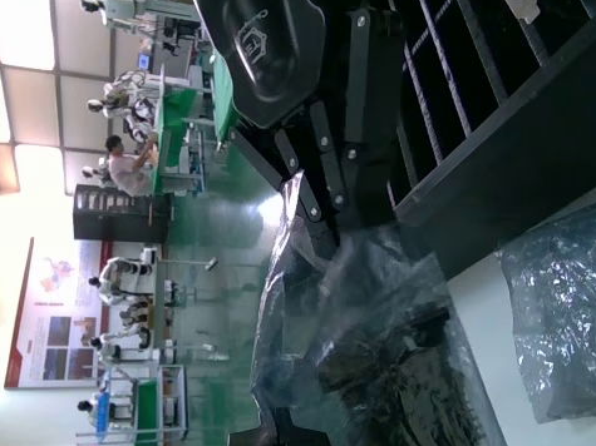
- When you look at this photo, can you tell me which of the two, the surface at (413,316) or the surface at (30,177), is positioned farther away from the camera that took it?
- The surface at (30,177).
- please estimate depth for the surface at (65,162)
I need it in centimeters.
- Approx. 791.1 centimetres.
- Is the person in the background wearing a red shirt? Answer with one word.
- No
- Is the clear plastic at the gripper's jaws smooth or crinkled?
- The clear plastic is crinkled.
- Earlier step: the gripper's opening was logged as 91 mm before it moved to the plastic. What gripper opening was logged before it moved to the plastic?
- The logged gripper opening was 91 mm.
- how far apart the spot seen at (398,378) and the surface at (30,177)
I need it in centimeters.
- Approx. 896.0 centimetres.
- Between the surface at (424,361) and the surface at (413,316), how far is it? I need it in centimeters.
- Approx. 1.8 centimetres.
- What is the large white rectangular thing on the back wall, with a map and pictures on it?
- It is a display board on the wall.
